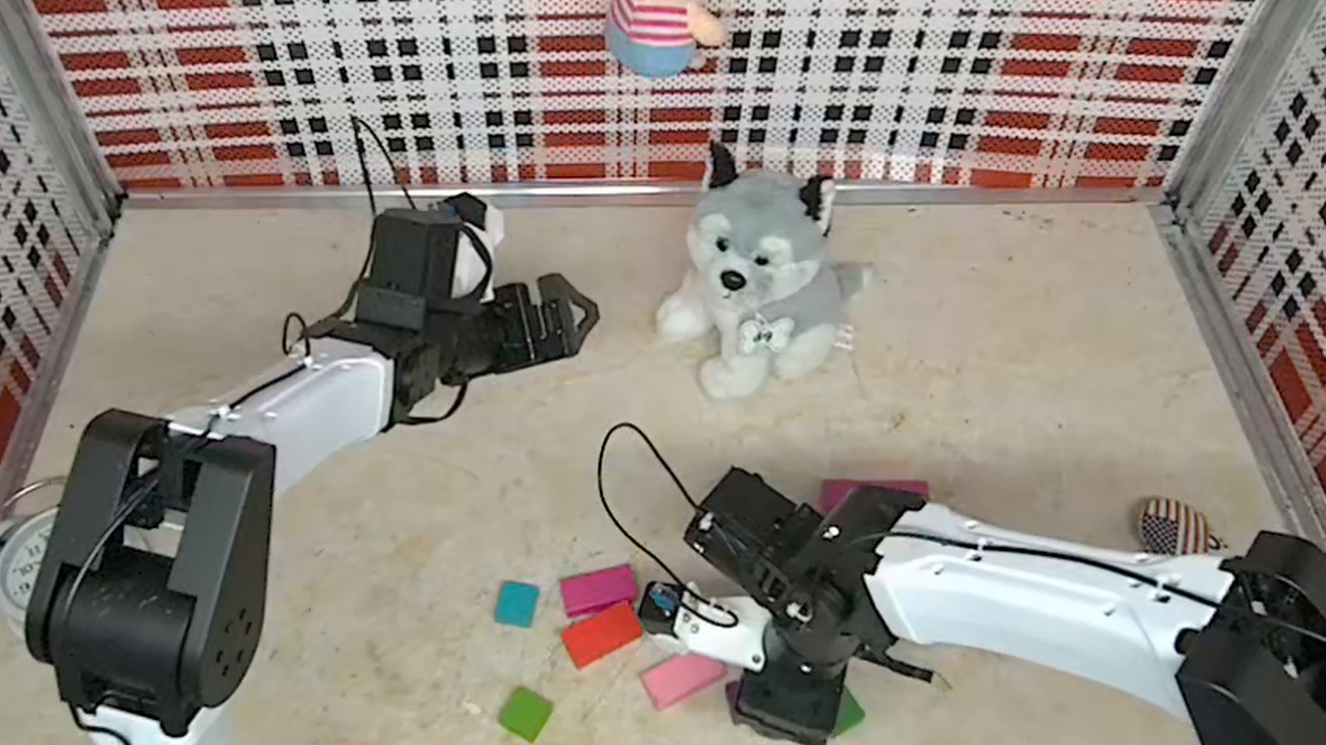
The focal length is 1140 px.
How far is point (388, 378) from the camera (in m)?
0.72
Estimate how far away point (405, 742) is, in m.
0.87
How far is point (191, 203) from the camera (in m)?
1.28
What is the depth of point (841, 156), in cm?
128.4
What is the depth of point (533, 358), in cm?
88.0
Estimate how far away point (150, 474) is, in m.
0.58
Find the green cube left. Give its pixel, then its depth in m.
(530, 716), 0.884 m
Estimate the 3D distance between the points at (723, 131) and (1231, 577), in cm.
83.3
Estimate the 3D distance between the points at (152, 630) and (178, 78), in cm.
77.7
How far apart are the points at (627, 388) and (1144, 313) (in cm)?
51.9
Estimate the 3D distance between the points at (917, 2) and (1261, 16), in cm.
32.6
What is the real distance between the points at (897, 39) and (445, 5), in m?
0.45
